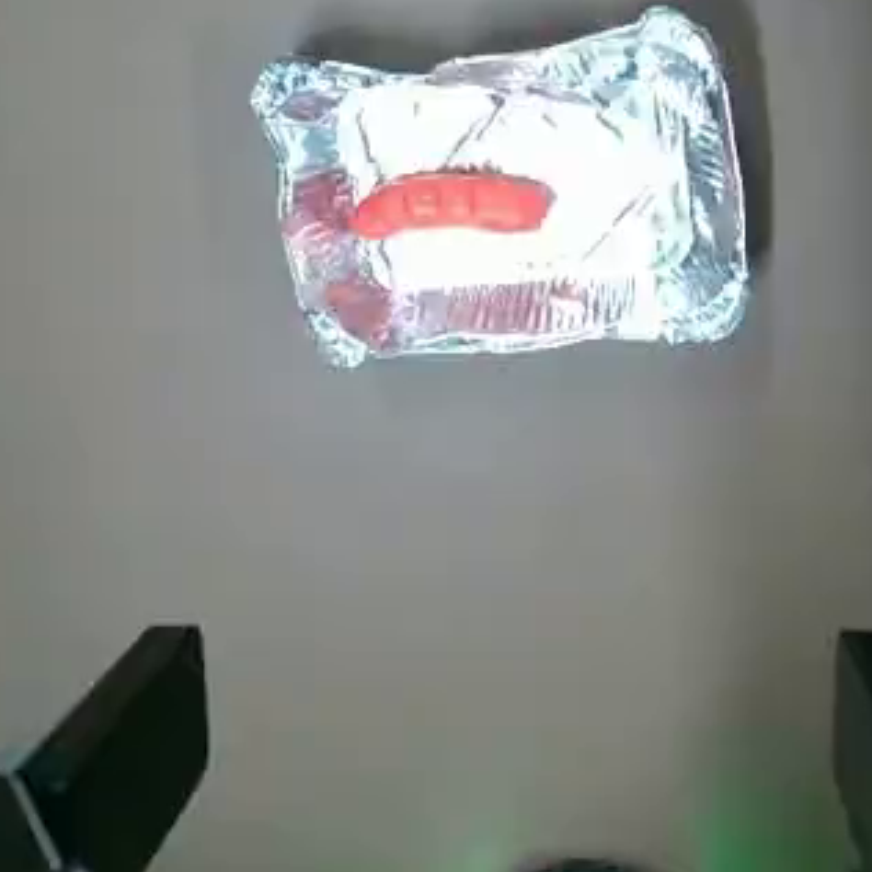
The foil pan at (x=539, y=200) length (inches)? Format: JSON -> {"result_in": 8.8}
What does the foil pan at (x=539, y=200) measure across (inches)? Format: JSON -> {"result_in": 5.6}
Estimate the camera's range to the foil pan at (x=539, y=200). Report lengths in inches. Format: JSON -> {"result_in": 21.2}
